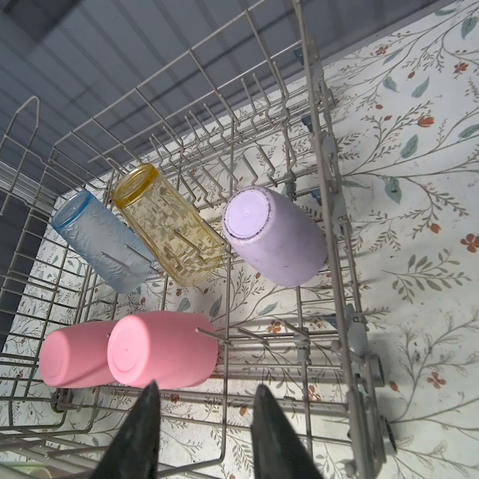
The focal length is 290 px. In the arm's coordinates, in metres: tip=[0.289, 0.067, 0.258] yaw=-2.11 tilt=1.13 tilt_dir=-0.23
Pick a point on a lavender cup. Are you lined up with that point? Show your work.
Lavender cup: pixel (271, 232)
Going straight down, the gripper lands at: (356, 426)
Offset right in the image ≈ -0.008 m
Offset up in the image ≈ 0.122 m
Image right, in the arm's axes = (cos(yaw), sin(yaw)) = (cos(-2.11), sin(-2.11)) = (-0.513, -0.858)
Image up, in the arm's axes = (-sin(yaw), cos(yaw)) = (0.858, -0.513)
Move = offset right × image right + offset up × image up = -0.008 × (-0.513, -0.858) + 0.122 × (0.858, -0.513) = (0.109, -0.056) m
Goal = tip + move = (0.289, 0.067) + (0.109, -0.056) = (0.398, 0.011) m
Distance to move = √(0.109² + (-0.056)²) = 0.123 m
Lined up (within 0.02 m)? 0.123 ≥ 0.02, so no
